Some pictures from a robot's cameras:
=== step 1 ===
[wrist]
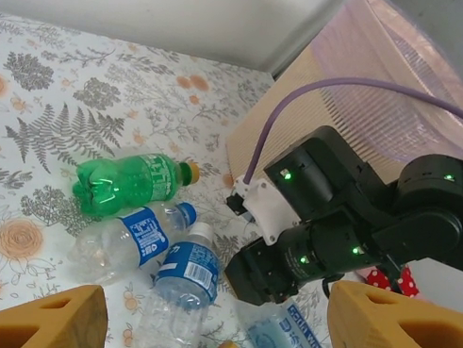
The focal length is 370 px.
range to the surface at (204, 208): 522 millimetres
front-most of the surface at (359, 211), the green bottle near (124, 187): The surface at (359, 211)
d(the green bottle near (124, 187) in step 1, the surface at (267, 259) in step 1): 166 millimetres
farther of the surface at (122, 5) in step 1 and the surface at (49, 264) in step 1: The surface at (122, 5) in step 1
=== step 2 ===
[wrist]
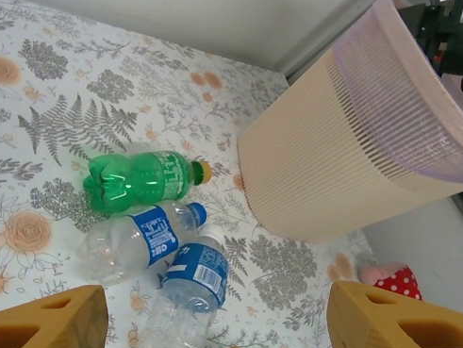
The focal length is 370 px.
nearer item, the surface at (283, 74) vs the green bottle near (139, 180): The green bottle near (139, 180)
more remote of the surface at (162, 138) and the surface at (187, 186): The surface at (162, 138)
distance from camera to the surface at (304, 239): 597 millimetres
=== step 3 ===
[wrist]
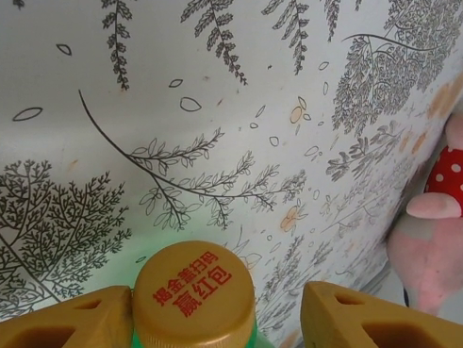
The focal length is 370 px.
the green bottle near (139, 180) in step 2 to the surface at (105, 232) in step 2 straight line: 72 millimetres
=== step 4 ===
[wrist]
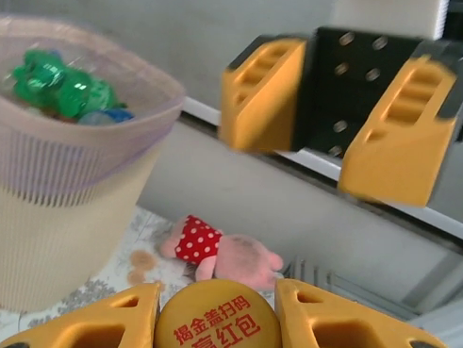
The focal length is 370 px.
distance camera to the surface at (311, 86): 200 millimetres
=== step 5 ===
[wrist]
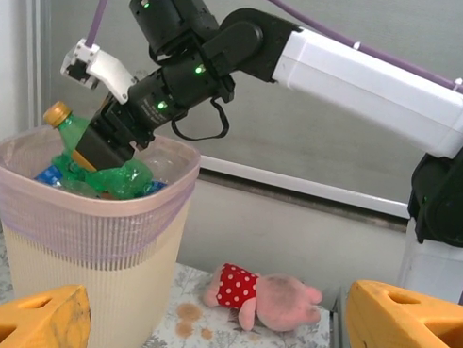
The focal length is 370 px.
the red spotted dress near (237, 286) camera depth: 673 millimetres
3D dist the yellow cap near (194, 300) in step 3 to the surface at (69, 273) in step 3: 41 millimetres
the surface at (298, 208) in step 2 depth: 525 millimetres
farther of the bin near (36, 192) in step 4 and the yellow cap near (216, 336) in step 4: The bin
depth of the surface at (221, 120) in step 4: 161 millimetres
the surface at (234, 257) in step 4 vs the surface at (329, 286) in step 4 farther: The surface at (329, 286) in step 4
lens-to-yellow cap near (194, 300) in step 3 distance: 80 millimetres
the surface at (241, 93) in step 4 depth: 157 millimetres
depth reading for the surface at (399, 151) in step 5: 723 millimetres
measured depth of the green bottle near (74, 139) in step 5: 433 millimetres
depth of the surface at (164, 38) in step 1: 721 millimetres
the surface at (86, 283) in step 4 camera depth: 539 millimetres
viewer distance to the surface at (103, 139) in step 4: 338 millimetres
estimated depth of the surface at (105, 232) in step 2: 333 millimetres
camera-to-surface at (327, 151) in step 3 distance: 190 millimetres
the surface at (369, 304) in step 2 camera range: 79 millimetres
